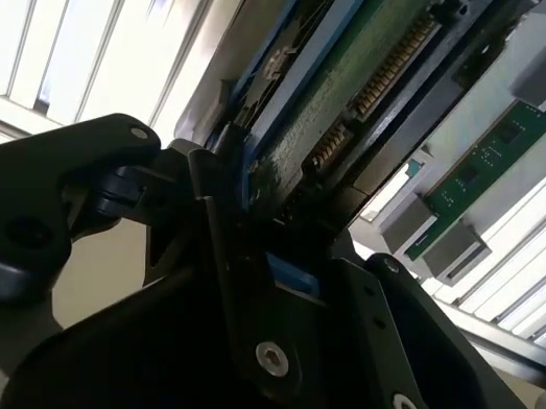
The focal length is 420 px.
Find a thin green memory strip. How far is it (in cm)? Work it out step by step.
Location: (524, 124)
Edge pixels: (471, 149), (499, 178)
Size in pixels = sqrt((499 - 471)^2 + (178 - 149)^2) = 40 px
Physical size ≈ 2.2 cm
Depth = focal length * physical size / size in pixels = 420 * 2.2 / 40 = 23.1 cm
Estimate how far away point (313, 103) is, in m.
0.114
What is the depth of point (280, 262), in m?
0.105
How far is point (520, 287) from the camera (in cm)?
29.8
